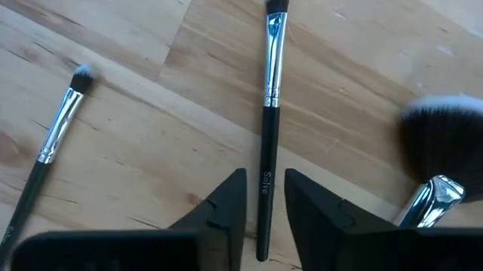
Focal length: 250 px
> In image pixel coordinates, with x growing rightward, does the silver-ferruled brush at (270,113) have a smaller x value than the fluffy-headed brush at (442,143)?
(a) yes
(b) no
a
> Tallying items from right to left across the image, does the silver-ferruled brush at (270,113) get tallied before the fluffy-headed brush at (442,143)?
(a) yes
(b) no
b
